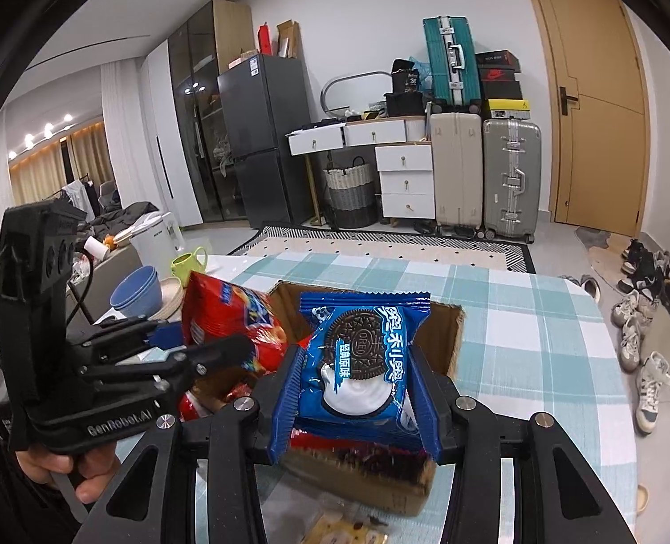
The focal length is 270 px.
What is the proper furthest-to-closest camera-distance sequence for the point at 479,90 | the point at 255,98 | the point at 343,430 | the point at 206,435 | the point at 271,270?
the point at 255,98
the point at 479,90
the point at 271,270
the point at 343,430
the point at 206,435

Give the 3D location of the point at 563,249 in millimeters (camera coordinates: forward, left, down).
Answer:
(1240, -1392, -162)

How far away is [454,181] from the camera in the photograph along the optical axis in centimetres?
142.3

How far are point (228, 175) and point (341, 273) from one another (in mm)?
2307

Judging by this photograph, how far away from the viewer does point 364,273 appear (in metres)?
0.49

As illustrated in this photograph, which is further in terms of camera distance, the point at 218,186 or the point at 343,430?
the point at 218,186

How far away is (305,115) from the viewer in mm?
1931

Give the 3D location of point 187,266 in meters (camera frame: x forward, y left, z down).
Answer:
(0.746, 0.450, -0.022)

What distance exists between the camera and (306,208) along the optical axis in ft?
7.16

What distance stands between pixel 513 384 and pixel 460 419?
0.23m

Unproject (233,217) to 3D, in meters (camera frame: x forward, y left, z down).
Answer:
(2.603, 1.030, -0.558)

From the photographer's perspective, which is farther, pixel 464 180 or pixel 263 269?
pixel 464 180

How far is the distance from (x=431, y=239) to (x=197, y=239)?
224.4 centimetres

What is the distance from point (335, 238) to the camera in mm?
1847

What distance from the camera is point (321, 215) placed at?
219.2cm

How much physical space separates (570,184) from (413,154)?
120.5 centimetres

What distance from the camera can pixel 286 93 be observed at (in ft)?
5.73

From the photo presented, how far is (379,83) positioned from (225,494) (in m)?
2.19

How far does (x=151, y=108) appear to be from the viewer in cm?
229.5

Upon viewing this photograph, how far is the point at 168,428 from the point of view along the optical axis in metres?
0.06

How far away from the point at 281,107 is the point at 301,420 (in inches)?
83.73

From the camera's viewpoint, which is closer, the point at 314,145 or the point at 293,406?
the point at 293,406

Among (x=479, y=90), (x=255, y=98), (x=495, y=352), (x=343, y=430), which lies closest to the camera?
(x=343, y=430)
